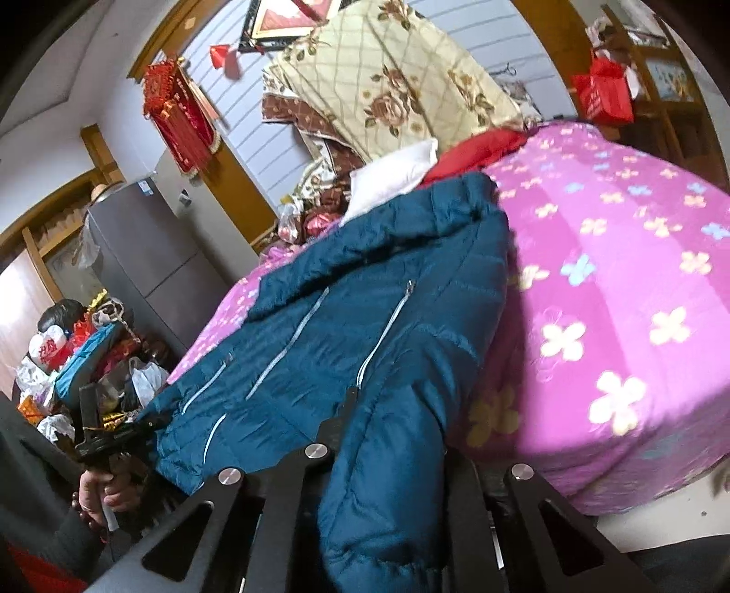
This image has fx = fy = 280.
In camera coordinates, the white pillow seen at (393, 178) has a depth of 882 millimeters.
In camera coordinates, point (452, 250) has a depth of 270 millimeters.
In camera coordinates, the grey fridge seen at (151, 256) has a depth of 1253 millimeters.
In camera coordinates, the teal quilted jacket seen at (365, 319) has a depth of 292 millimeters.
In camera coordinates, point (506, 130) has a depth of 703 millimeters.
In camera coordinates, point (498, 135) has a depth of 691 millimeters.
